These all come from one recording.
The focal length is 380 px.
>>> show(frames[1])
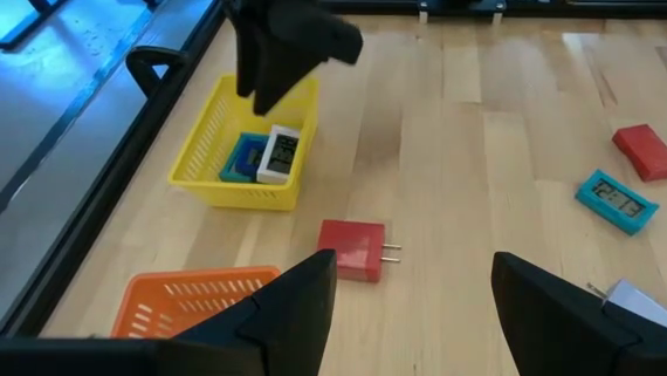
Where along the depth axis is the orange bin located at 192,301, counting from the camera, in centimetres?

30.1

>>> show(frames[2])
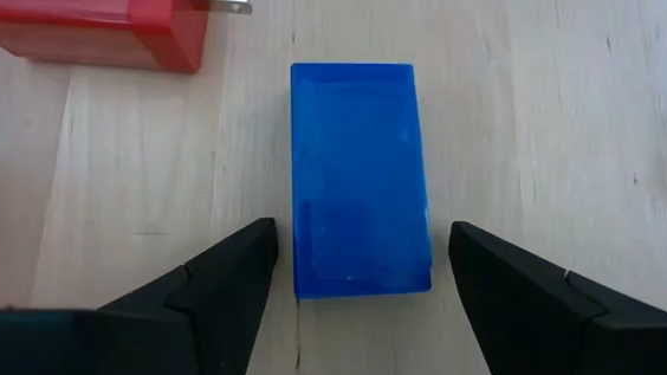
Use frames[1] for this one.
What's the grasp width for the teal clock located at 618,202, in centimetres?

3.7

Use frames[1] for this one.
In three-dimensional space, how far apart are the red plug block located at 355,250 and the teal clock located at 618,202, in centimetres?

24.9

